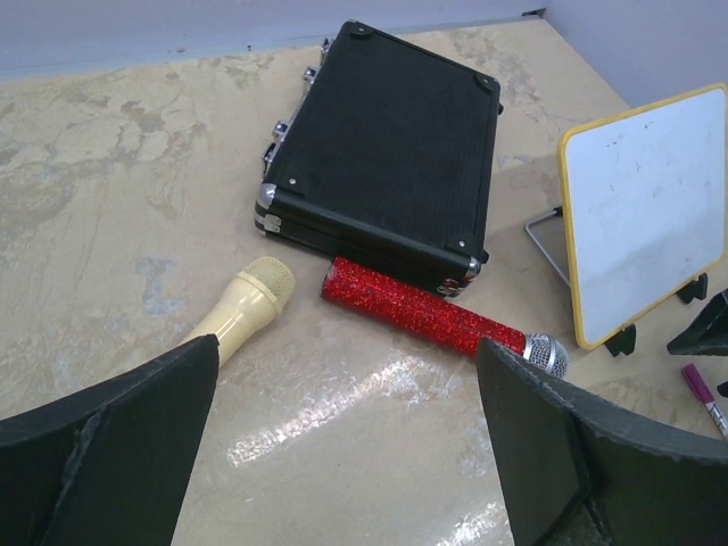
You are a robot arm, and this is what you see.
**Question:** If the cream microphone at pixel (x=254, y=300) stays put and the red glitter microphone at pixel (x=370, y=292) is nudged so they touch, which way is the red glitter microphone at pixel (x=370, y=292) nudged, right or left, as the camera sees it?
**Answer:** left

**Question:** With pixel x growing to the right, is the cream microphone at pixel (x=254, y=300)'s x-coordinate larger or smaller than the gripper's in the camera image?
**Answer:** smaller

